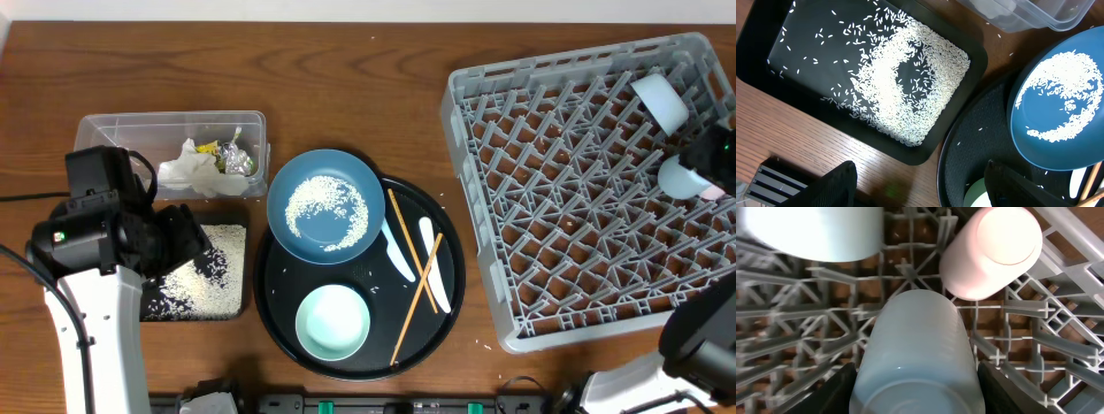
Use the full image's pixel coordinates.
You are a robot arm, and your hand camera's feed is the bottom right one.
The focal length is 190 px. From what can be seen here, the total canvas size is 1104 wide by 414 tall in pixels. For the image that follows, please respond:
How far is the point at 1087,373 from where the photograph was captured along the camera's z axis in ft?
0.618

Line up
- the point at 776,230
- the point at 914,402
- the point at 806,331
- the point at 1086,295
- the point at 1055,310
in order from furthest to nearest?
the point at 806,331, the point at 1055,310, the point at 1086,295, the point at 776,230, the point at 914,402

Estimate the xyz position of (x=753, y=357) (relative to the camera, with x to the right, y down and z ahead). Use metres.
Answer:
(-0.154, 0.044, 0.173)

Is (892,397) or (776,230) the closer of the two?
(892,397)

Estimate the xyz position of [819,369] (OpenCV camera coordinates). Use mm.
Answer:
(-115, 70, 217)

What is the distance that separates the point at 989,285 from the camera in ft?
0.511

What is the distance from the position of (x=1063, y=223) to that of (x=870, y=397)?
16.8cm

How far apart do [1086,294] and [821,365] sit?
288 mm

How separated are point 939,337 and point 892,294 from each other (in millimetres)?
155

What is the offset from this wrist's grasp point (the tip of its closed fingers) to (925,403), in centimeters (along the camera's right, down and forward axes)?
(0.3, 0.2, -2.2)

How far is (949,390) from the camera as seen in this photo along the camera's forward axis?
73mm

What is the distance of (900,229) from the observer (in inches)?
9.17

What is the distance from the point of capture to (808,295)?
23.7 cm

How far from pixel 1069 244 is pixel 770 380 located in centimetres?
37.5

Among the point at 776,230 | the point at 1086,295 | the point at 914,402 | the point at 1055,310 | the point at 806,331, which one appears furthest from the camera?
the point at 806,331

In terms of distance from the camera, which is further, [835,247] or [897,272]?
[897,272]

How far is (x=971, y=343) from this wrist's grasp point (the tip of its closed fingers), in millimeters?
146

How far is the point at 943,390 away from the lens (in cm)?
7.3

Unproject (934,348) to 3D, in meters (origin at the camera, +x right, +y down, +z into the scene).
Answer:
(0.007, 0.017, 0.081)

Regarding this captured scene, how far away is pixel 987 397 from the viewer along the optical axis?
84 millimetres

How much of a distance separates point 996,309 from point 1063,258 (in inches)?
3.42

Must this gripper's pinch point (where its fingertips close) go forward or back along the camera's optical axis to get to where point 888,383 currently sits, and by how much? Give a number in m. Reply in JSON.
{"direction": "back", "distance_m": 0.022}

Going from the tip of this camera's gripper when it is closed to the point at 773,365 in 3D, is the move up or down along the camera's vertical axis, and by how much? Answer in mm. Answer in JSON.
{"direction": "down", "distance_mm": 37}

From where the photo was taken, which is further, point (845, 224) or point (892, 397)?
point (845, 224)

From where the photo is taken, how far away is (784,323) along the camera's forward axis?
0.777ft

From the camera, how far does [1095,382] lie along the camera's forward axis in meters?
0.179

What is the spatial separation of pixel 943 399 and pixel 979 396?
0.019 metres
